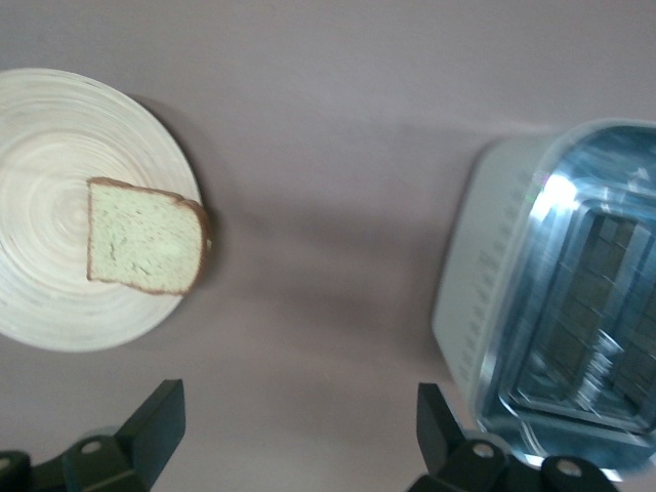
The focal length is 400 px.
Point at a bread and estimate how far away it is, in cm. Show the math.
Location: (149, 235)
Edge pixels: (132, 286), (153, 190)
Apparent span = √((153 − 132)² + (286 − 190)²) = 98 px
Physical span ≈ 11.3 cm
Depth = focal length × physical span / apparent span = 400 × 11.3 / 98 = 46.1 cm
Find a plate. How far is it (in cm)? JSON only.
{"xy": [72, 128], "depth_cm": 43.1}
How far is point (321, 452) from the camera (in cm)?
50.9
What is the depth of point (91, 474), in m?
0.095
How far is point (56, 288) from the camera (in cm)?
46.9
